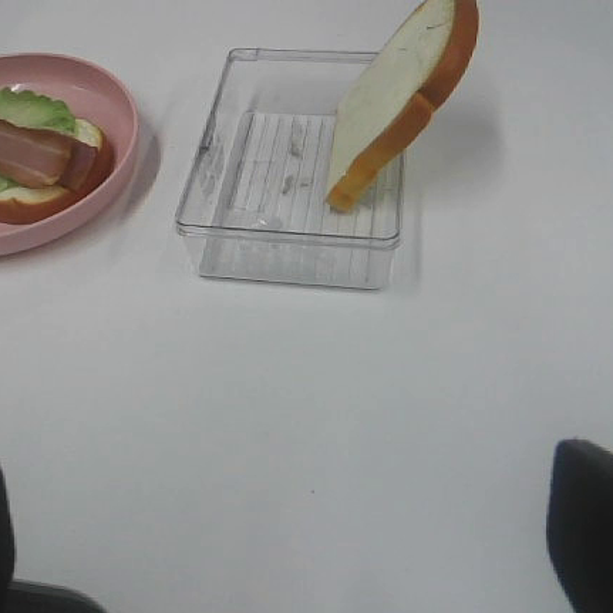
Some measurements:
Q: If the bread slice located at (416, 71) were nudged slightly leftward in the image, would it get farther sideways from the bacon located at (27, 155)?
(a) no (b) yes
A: a
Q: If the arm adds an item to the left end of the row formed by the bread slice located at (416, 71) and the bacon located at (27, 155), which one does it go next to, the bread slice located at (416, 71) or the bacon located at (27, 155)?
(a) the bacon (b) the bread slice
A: a
